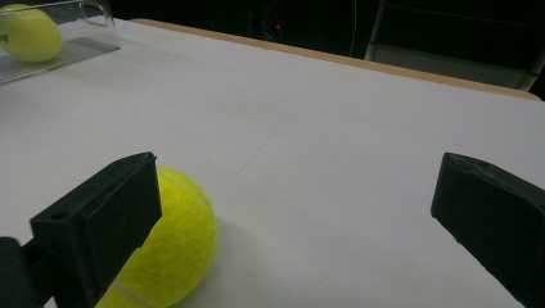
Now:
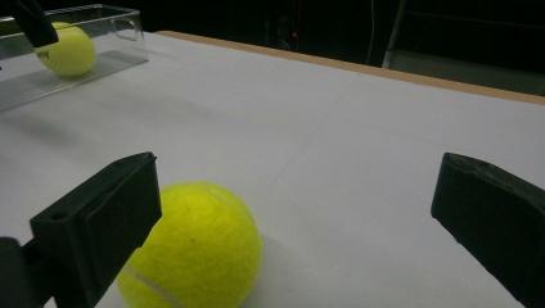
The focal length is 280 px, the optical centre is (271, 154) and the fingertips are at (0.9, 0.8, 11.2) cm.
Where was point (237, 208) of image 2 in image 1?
[190, 191]
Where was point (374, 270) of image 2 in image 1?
[338, 254]
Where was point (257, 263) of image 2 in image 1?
[211, 246]
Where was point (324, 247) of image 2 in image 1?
[288, 232]
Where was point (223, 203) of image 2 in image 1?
[173, 185]
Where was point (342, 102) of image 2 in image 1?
[316, 90]
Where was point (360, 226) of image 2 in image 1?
[327, 213]
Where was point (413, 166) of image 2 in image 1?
[386, 155]
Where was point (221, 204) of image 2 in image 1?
[172, 186]
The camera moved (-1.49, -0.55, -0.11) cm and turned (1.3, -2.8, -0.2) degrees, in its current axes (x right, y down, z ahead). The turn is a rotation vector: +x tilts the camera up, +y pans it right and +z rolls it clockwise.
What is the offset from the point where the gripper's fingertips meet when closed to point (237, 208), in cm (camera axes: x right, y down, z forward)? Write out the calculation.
Same point in image 1: (190, 191)
Lens distortion: small
Corrected for the turn = (190, 191) rotated by (-1.3, 2.8, 0.2) degrees = (204, 197)
Parallax in x = 204 - 237 = -33 px
Pixels from centre = 204 - 271 = -67 px
Depth = (focal length * move right - pixels from centre * move ahead) / parallax = (280 * (-1.49) - (-67) * (-0.11)) / (-33) = (-417.2 - 7.37) / (-33) = -424.57 / (-33) = 12.9 cm
Right of the camera = (x - centre x) * depth / focal length = (237 - 271) * 12.9 / 280 = -1.6 cm
Down from the camera = (y - centre y) * depth / focal length = (208 - 154) * 12.9 / 280 = 2.5 cm
From the fingertips = (right, down, depth) - fingertips = (-1.6, 2.5, 12.9) - (0.9, 0.8, 11.2) = (-2.5, 1.7, 1.7) cm
Between the fingers? no
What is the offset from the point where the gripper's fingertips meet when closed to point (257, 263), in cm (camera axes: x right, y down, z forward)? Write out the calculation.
Same point in image 1: (211, 246)
Lens distortion: small
Corrected for the turn = (211, 246) rotated by (-1.3, 2.8, 0.2) degrees = (224, 252)
Parallax in x = 224 - 257 = -33 px
Pixels from centre = 224 - 271 = -47 px
Depth = (focal length * move right - pixels from centre * move ahead) / parallax = (280 * (-1.49) - (-47) * (-0.11)) / (-33) = (-417.2 - 5.17) / (-33) = -422.37 / (-33) = 12.8 cm
Right of the camera = (x - centre x) * depth / focal length = (257 - 271) * 12.8 / 280 = -0.6 cm
Down from the camera = (y - centre y) * depth / focal length = (263 - 154) * 12.8 / 280 = 5.0 cm
From the fingertips = (right, down, depth) - fingertips = (-0.6, 5.0, 12.8) - (0.9, 0.8, 11.2) = (-1.5, 4.2, 1.6) cm
Between the fingers? no
